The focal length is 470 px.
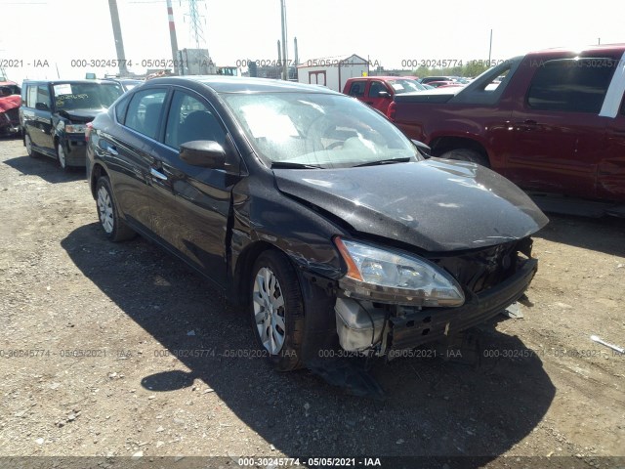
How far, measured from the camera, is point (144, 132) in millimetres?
4082

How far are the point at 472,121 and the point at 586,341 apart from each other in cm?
343

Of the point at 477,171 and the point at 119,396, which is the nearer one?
the point at 119,396

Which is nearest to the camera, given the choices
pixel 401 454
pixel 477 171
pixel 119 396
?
pixel 401 454

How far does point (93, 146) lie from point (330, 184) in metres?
3.47

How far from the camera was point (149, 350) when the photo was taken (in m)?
3.13

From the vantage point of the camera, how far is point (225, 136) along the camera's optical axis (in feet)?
10.2

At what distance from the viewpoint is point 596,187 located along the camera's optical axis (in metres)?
5.01

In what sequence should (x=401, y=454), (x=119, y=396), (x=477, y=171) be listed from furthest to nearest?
(x=477, y=171)
(x=119, y=396)
(x=401, y=454)

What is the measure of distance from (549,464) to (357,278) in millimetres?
1256

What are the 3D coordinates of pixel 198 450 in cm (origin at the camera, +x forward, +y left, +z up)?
(229, 56, -106)

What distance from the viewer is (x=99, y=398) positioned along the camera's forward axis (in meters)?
2.67

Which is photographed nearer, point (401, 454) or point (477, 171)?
point (401, 454)

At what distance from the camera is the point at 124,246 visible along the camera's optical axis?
16.3 ft

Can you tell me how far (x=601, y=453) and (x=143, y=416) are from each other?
7.66 feet

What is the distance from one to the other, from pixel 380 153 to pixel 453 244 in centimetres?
127

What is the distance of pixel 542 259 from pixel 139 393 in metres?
3.82

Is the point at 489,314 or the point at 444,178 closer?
the point at 489,314

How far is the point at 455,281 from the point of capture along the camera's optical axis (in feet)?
7.72

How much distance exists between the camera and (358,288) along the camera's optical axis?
2242 mm

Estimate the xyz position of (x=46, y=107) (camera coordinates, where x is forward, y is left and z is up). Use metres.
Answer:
(9.28, 5.30, 2.52)

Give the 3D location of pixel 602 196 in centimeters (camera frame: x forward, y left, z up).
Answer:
(504, -313, 41)

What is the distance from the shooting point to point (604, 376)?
9.32 feet
